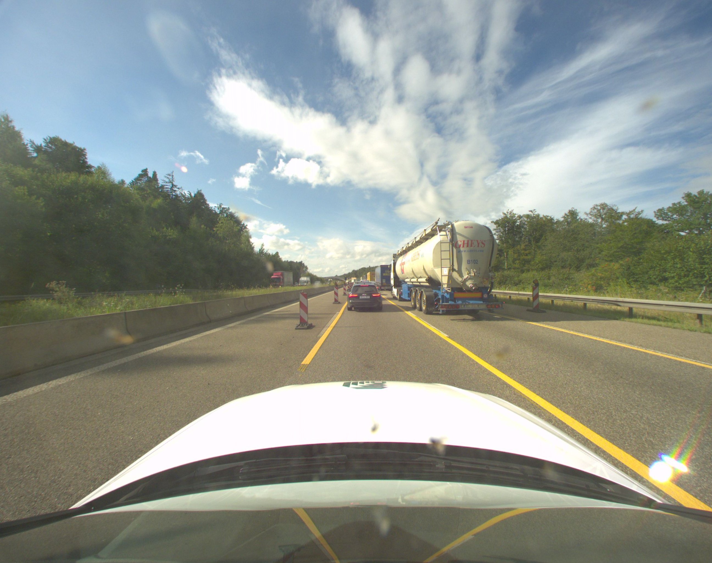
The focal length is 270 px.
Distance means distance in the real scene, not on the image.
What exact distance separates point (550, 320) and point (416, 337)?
225 inches

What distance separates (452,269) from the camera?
32.0 ft

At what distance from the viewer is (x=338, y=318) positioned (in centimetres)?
1101

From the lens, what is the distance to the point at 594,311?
11412 millimetres

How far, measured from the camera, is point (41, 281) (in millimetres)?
23437

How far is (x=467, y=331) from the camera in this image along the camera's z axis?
303 inches

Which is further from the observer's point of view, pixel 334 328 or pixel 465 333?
pixel 334 328

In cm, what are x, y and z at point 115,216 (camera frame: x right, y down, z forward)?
(-2650, -675, 2877)

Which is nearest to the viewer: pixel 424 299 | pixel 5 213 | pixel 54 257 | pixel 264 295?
pixel 424 299

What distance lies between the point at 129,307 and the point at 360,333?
21.9 ft

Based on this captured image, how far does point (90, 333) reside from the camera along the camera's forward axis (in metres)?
6.05

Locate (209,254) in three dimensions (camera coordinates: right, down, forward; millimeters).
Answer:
(-29599, -4870, 51905)

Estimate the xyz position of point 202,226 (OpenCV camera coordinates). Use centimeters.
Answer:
(-3177, -1054, 5336)

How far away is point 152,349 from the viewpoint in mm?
6191

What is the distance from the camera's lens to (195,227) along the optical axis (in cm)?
4685

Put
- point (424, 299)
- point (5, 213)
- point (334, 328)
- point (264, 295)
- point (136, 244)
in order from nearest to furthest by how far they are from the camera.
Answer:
point (334, 328), point (424, 299), point (264, 295), point (5, 213), point (136, 244)

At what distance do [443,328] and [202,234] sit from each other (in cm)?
5059

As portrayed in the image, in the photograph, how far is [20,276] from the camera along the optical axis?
22834mm

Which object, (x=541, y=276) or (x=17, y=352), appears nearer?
(x=17, y=352)

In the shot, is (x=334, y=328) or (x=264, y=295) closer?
(x=334, y=328)

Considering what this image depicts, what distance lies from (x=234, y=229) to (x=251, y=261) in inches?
339

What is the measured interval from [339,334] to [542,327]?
6212mm

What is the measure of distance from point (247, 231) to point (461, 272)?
64874 mm
